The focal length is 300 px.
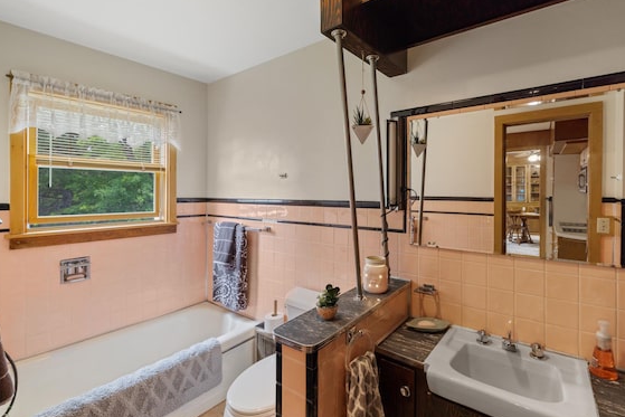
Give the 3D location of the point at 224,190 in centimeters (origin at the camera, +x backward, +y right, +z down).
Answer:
(-282, -81, -17)

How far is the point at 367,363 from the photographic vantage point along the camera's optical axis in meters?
1.20

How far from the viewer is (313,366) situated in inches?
41.6

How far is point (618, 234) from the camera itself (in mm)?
1158

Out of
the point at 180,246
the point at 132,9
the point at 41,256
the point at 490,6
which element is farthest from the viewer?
the point at 180,246

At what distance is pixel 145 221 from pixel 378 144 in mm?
2140

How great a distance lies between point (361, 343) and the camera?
129 cm

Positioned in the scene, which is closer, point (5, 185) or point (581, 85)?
point (581, 85)

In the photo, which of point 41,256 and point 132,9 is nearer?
point 132,9

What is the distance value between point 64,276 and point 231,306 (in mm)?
1185

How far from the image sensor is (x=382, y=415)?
123 cm

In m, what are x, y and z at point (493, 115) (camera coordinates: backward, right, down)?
(-1.40, 0.87, -0.45)

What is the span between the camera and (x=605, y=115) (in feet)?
3.82

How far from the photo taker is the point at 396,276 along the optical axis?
1743 mm

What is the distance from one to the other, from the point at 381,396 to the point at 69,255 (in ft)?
7.40

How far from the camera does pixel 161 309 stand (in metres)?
2.72

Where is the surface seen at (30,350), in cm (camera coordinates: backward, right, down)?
(-208, -182, 91)

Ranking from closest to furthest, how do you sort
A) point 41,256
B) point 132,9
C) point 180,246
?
point 132,9
point 41,256
point 180,246

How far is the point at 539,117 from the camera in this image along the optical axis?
4.28ft

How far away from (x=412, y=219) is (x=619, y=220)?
84 centimetres

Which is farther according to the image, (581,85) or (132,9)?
(132,9)

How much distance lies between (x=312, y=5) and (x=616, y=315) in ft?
6.65

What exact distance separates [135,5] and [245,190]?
141 cm
